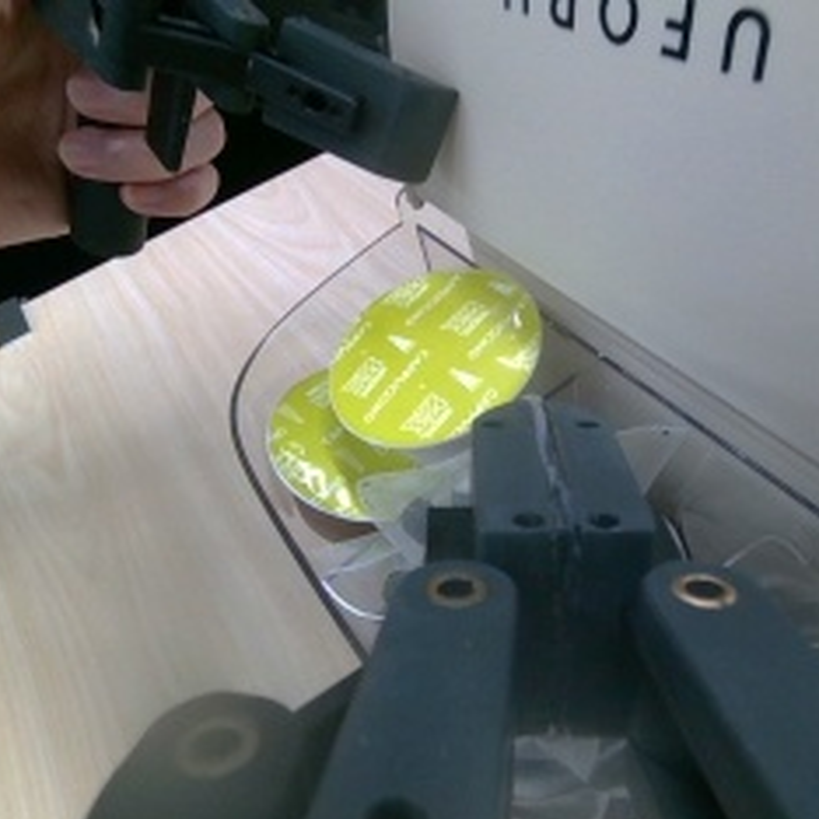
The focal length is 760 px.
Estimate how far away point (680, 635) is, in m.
0.067
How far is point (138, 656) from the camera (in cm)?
27.4
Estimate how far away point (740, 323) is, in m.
0.125
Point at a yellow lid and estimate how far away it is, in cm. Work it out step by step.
Position in the image: (439, 348)
Endpoints: (338, 407), (535, 308)
Span in pixels = sqrt((535 - 338)^2 + (407 - 308)^2) = 220 px
Actual span ≈ 5.1 cm
Distance = focal length * actual span / span in pixels = 760 * 5.1 / 220 = 17.6 cm
